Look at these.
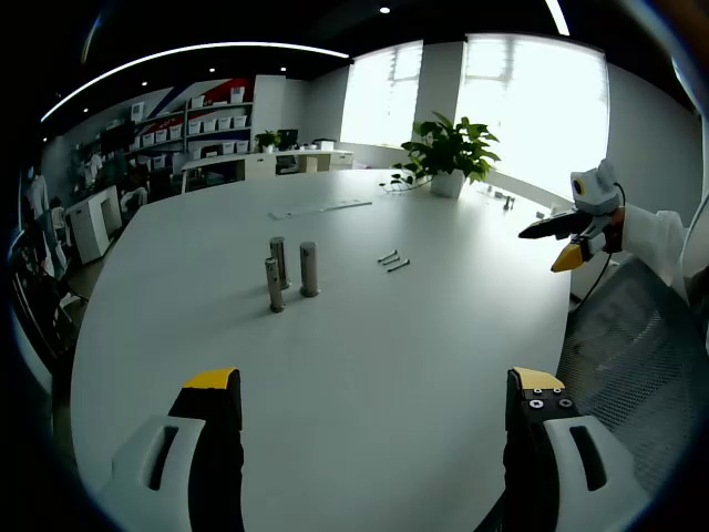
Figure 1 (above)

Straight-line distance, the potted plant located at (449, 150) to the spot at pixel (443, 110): 2.18 m.
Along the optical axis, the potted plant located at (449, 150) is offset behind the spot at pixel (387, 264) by 0.43 m.
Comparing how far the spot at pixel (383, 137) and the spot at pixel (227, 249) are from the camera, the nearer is the spot at pixel (227, 249).
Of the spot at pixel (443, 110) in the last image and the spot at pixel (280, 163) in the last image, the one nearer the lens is the spot at pixel (443, 110) in the last image.
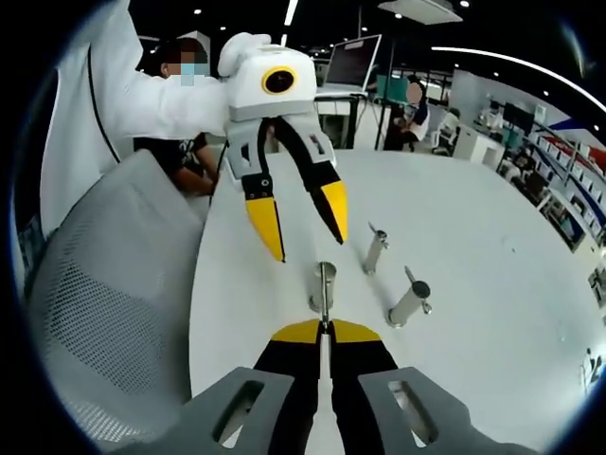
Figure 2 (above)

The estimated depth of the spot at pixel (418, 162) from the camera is 0.56 m.
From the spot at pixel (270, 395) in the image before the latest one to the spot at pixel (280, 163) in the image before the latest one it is 4.42 m.
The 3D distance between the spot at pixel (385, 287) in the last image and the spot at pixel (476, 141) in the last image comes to 3.38 m.
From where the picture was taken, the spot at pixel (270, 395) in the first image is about 0.16 m away.
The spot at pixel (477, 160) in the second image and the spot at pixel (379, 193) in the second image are 3.36 m apart.
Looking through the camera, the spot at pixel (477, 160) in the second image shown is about 2.32 m away.
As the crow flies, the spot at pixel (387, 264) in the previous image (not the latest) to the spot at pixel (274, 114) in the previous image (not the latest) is 5.81 m.
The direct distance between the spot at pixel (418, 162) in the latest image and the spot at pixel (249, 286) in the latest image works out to 0.60 m.
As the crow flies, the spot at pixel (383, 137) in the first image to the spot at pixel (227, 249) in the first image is 3.60 m.
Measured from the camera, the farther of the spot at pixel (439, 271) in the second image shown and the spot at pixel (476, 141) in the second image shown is the spot at pixel (476, 141) in the second image shown.
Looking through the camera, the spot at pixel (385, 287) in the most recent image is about 0.23 m away.
